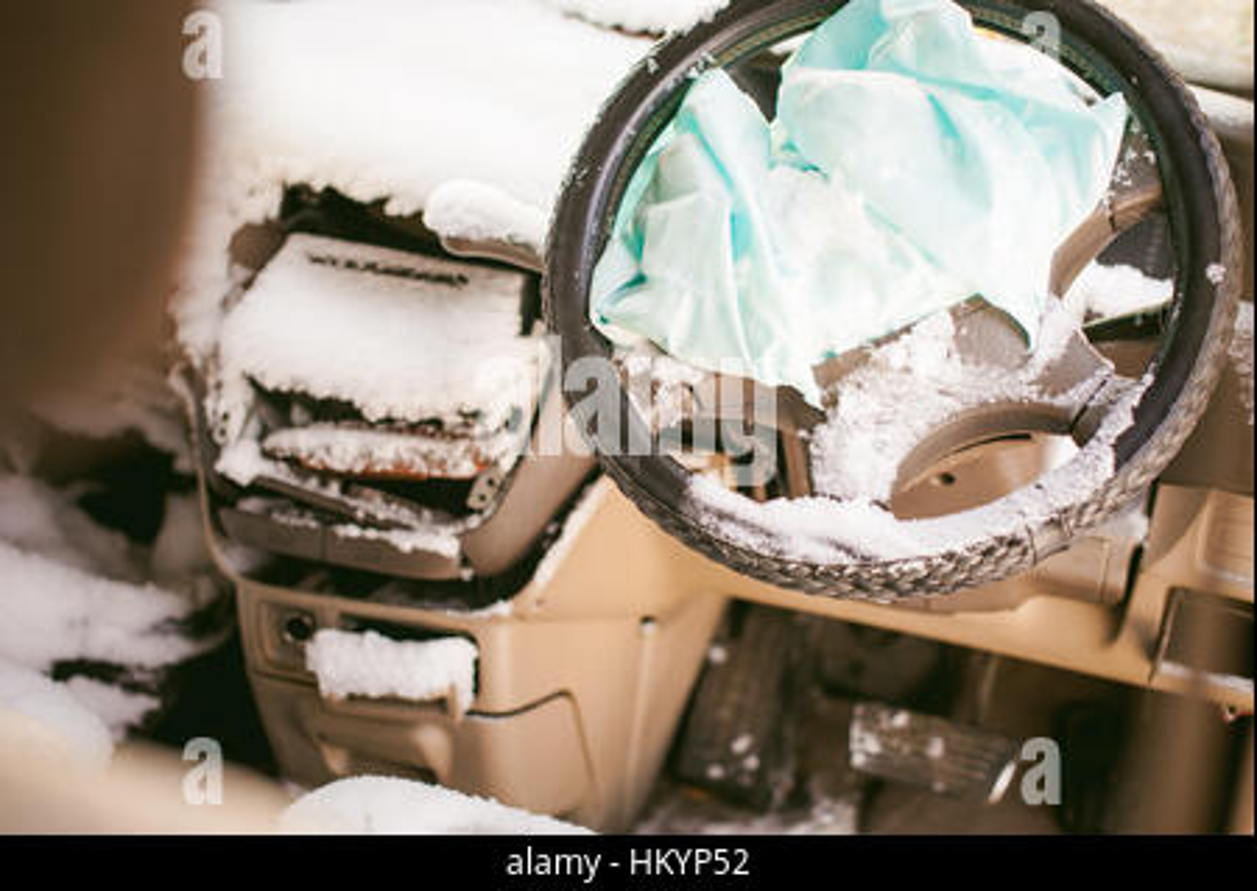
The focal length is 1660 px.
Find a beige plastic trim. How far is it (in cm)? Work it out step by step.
Position in the image: (529, 694)
Edges: (261, 710), (702, 660)
Span in pixels = √((702 - 261)² + (710 - 660)²) = 444 px
Real span ≈ 30.0 cm
Depth = focal length · real span / span in pixels = 1660 · 30.0 / 444 = 112.2 cm
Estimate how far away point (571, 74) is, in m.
1.038
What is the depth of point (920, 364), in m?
0.827
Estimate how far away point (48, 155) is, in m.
1.212
